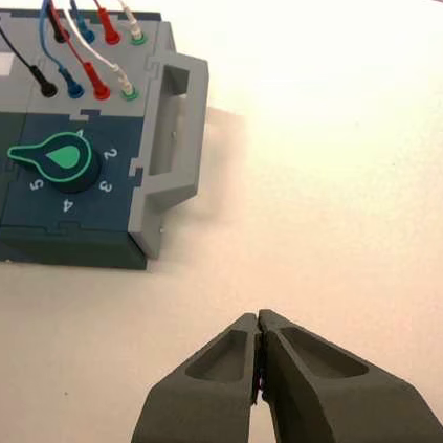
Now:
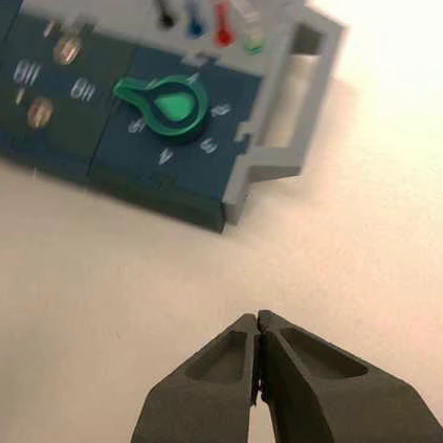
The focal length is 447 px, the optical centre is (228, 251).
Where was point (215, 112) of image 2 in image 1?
[107, 155]
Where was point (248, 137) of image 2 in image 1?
[141, 171]
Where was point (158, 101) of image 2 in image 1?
[50, 154]
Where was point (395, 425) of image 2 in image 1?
on the gripper
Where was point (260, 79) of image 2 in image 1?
[142, 119]
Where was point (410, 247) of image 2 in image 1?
[324, 241]
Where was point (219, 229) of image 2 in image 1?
[142, 267]
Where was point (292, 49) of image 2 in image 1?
[165, 89]
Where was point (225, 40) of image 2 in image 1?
[103, 94]
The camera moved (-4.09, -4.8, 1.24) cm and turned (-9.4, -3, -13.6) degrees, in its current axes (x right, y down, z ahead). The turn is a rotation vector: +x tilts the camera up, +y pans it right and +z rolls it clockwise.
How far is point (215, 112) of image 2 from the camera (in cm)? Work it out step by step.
In image 1: (107, 155)
Lens distortion: small
Without the rotation = (107, 155) rotated by (9.4, 3, 13.6) degrees = (162, 52)
Disparity in y = 52 - 112 = -60 px
Pixels from centre = 52 - 251 = -199 px
Depth = (focal length * move down - pixels from centre * move ahead) / disparity = (447 * (-4.8) - (-199) * 1.24) / (-60) = (-2145.6 - (-246.76)) / (-60) = -1898.84 / (-60) = 31.6 cm
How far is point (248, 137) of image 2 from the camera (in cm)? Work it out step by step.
In image 1: (141, 171)
Lens distortion: small
Without the rotation = (141, 171) rotated by (9.4, 3, 13.6) degrees = (192, 77)
Disparity in y = 77 - 137 = -60 px
Pixels from centre = 77 - 251 = -174 px
Depth = (focal length * move down - pixels from centre * move ahead) / disparity = (447 * (-4.8) - (-174) * 1.24) / (-60) = (-2145.6 - (-215.76)) / (-60) = -1929.84 / (-60) = 32.2 cm
